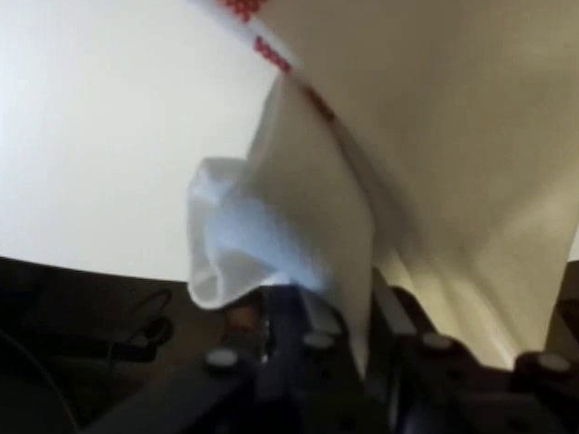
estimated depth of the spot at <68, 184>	29.4cm.
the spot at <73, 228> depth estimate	31.5cm.
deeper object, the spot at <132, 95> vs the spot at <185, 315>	The spot at <185, 315>.
